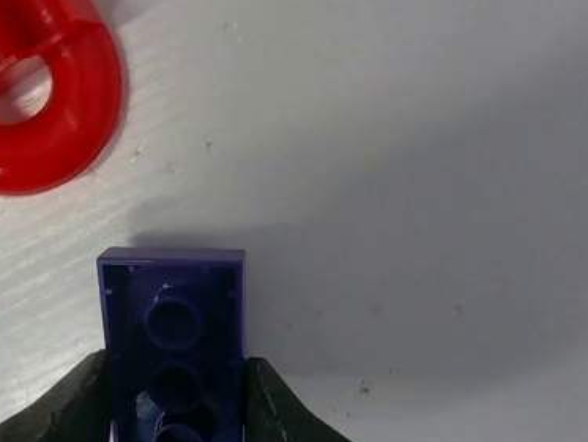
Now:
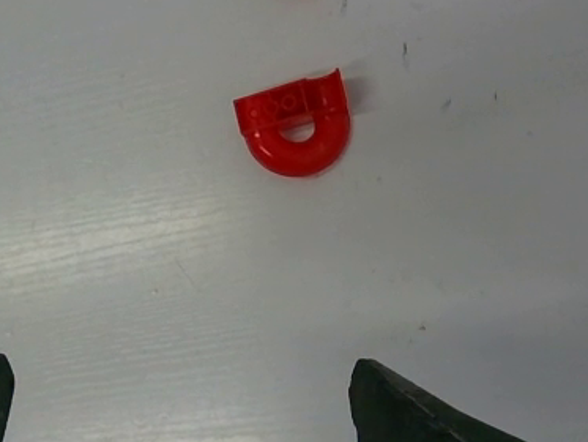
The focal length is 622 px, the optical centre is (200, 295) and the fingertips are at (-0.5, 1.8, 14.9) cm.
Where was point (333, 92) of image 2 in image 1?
out of view
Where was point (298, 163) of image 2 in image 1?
[48, 157]
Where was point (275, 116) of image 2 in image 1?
out of view
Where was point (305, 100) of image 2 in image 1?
out of view
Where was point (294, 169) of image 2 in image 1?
[43, 174]
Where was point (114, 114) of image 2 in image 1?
out of view
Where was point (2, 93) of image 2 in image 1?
out of view
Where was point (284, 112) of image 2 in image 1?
out of view
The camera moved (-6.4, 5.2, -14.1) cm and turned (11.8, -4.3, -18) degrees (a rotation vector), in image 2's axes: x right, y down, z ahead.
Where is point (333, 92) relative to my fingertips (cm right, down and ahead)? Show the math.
Same point in image 1: out of view, so can't triangulate
Depth ≈ 27.3 cm
Right of the camera = (x - centre x) × depth / focal length = (333 - 200) × 27.3 / 622 = 5.8 cm
Down from the camera = (y - centre y) × depth / focal length = (92 - 295) × 27.3 / 622 = -8.9 cm
From the fingertips = (right, down, depth) - fingertips = (5.8, -8.9, 27.3) - (-0.5, 1.8, 14.9) = (6.3, -10.7, 12.4) cm
Between the fingers? no
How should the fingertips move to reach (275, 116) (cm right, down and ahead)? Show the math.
Same point in image 1: out of view, so can't triangulate
Depth ≈ 27.8 cm
Right of the camera = (x - centre x) × depth / focal length = (275 - 200) × 27.8 / 622 = 3.4 cm
Down from the camera = (y - centre y) × depth / focal length = (116 - 295) × 27.8 / 622 = -8.0 cm
From the fingertips = (right, down, depth) - fingertips = (3.4, -8.0, 27.8) - (-0.5, 1.8, 14.9) = (3.9, -9.8, 12.9) cm
Between the fingers? no
